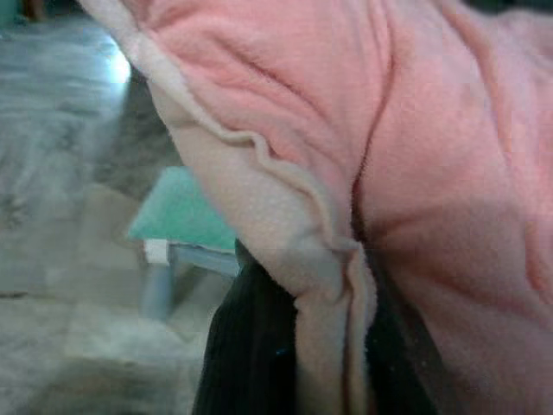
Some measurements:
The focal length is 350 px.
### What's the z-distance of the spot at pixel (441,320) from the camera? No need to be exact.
Approximately 0.08m.

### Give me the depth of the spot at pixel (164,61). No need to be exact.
Approximately 0.07m.

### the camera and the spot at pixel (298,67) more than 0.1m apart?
Nope.

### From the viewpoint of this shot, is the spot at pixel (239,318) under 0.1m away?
Yep.

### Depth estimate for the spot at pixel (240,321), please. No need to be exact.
Approximately 0.06m.

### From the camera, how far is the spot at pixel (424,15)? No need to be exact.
Approximately 0.09m.

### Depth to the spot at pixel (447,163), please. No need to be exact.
Approximately 0.08m.

